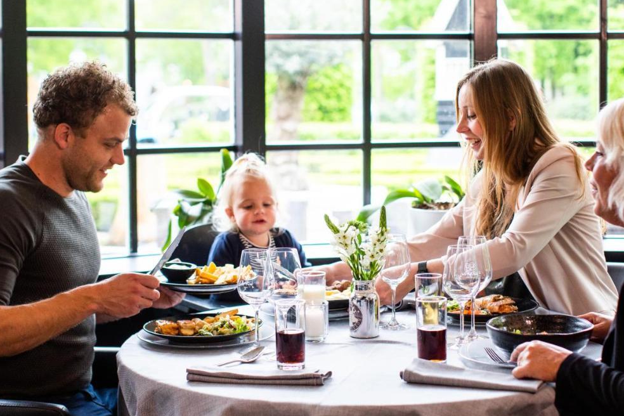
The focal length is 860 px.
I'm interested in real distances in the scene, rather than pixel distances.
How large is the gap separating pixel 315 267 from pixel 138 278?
2.39ft

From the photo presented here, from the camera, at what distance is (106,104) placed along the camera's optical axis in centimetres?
226

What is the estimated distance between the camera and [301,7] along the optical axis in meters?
3.82

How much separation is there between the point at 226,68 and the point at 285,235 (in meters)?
0.86

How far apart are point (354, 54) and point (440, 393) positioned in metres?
2.44

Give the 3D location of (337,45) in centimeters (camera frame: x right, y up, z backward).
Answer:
(12, 74, -387)

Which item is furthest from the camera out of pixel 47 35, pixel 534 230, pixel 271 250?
pixel 47 35

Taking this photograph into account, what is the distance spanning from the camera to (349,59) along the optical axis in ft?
12.7

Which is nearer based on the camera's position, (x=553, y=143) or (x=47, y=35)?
(x=553, y=143)

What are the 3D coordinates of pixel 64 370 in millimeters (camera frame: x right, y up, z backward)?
(-631, -414, -2208)

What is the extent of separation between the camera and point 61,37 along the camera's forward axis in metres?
3.55

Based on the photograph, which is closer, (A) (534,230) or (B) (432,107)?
(A) (534,230)

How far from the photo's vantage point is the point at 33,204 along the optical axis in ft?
7.00

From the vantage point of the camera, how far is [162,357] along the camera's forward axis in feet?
6.50

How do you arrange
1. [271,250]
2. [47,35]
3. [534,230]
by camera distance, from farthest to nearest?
[47,35], [534,230], [271,250]

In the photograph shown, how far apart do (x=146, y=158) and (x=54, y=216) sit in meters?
1.54

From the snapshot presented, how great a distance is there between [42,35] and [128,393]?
6.70 feet

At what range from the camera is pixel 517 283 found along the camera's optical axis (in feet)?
9.10

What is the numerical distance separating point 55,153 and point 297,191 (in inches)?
70.5

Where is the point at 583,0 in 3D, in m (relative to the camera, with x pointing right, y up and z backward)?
(1.24, 0.94, -3.84)

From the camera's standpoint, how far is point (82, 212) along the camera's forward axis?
236cm

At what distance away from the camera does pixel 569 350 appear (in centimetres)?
184
